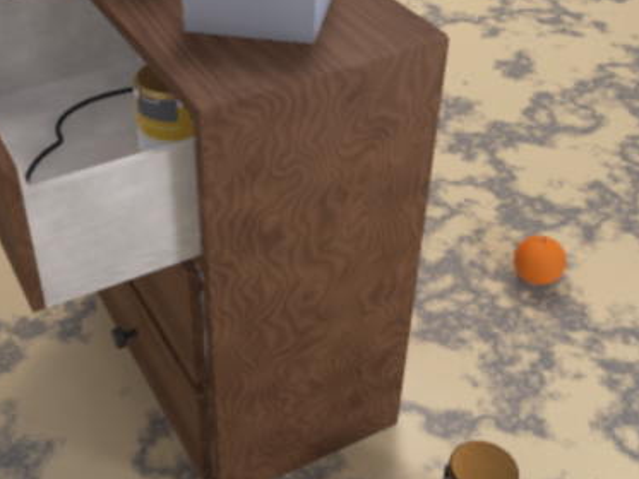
Prompt: Using depth, how far is point (453, 279) from point (290, 408)?
Response: 42.2 cm

Prompt: How far off is point (276, 461) from whoever took this picture?
Response: 104.0 cm

Prompt: Guess how far point (382, 255) is from the lens.
Response: 92.1 cm

Prompt: camera to point (290, 408) distance pls
Response: 99.3 cm

